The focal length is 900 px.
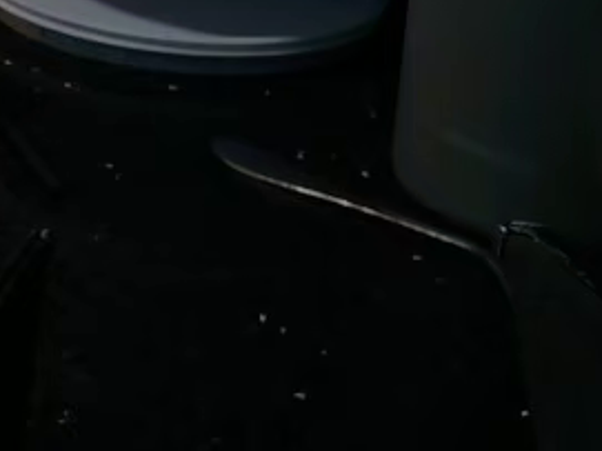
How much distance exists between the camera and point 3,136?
1.095 ft

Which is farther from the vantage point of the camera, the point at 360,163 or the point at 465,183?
the point at 360,163

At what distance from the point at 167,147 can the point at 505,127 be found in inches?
5.08

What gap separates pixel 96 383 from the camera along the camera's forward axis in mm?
230

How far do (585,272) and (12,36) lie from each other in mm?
382

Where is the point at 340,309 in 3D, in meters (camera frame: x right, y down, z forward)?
(0.011, 0.024, 0.274)

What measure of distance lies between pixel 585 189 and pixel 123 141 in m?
0.169

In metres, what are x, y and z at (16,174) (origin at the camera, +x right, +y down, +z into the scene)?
(-0.102, -0.018, 0.312)

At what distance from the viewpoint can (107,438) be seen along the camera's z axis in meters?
0.216

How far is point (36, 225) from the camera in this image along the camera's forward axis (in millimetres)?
285

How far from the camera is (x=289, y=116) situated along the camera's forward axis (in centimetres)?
38.7

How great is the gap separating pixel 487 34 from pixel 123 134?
5.82 inches

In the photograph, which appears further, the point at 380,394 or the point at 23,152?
the point at 23,152

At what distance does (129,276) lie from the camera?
0.888 feet

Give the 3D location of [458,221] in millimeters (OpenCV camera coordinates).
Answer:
(53, -2, 313)

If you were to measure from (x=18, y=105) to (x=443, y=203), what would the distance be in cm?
17.6

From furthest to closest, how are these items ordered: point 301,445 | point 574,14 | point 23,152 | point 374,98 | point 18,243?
point 374,98 → point 23,152 → point 574,14 → point 301,445 → point 18,243

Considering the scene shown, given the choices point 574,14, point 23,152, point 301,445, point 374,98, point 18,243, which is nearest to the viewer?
point 18,243

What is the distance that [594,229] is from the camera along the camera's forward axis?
0.298 m

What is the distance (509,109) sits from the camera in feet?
0.938

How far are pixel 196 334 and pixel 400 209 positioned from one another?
0.336 feet

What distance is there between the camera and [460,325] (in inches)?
10.86

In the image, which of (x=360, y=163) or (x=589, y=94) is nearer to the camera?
(x=589, y=94)
